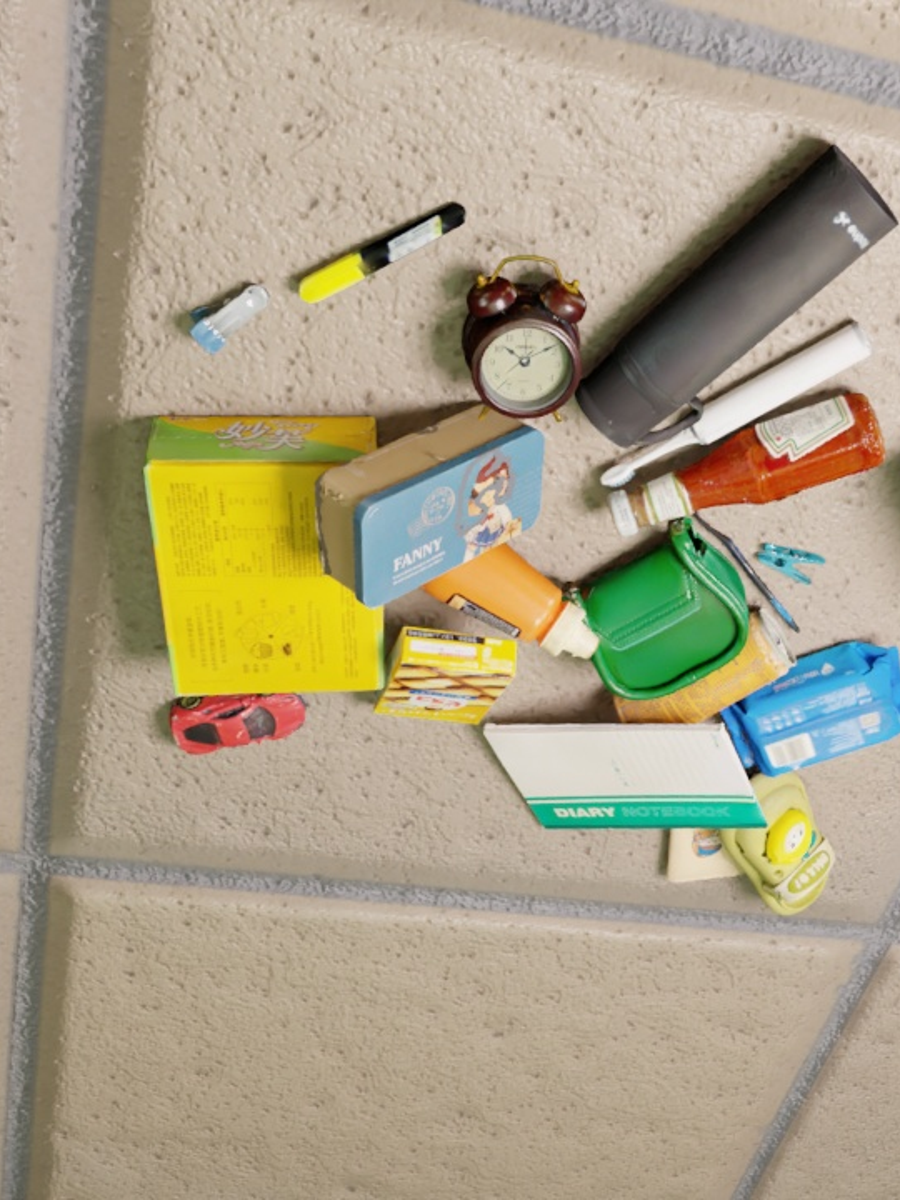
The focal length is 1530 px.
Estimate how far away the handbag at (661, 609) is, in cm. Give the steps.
Edges: (592, 665), (737, 569)
Physical size parallel to the image plane ≈ 13.5 cm
Size in pixels = √((737 − 592)² + (665 − 569)²) = 174 px
Distance from the camera = focal length × physical size ÷ size in pixels = 1530 × 13.5 ÷ 174 = 118.7 cm
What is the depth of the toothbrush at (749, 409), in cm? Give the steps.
Edges: (601, 484), (866, 335)
Physical size parallel to the image plane ≈ 22.2 cm
Size in pixels = √((866 − 601)² + (484 − 335)²) = 304 px
Distance from the camera = focal length × physical size ÷ size in pixels = 1530 × 22.2 ÷ 304 = 111.7 cm
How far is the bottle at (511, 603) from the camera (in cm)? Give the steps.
Edges: (434, 579), (593, 654)
Physical size parallel to the image plane ≈ 13.2 cm
Size in pixels = √((593 − 434)² + (654 − 579)²) = 176 px
Distance from the camera = focal length × physical size ÷ size in pixels = 1530 × 13.2 ÷ 176 = 114.8 cm
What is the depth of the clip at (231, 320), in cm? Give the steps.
Edges: (197, 344), (261, 284)
Physical size parallel to the image plane ≈ 5.8 cm
Size in pixels = √((261 − 197)² + (344 − 284)²) = 88 px
Distance from the camera = focal length × physical size ÷ size in pixels = 1530 × 5.8 ÷ 88 = 100.8 cm
